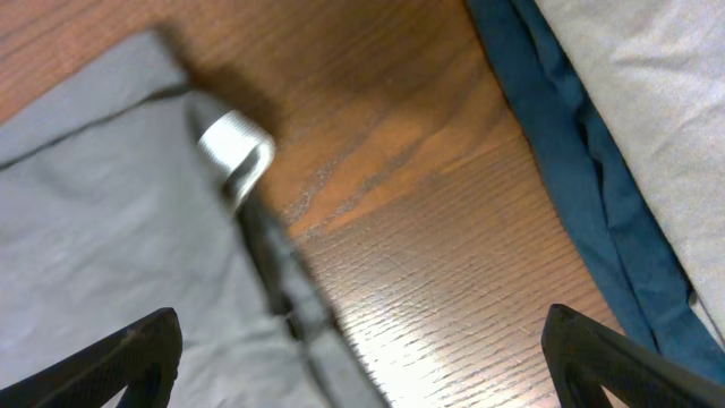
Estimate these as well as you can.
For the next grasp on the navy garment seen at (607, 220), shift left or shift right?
Right

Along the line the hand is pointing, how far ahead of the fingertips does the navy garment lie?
0.101 m

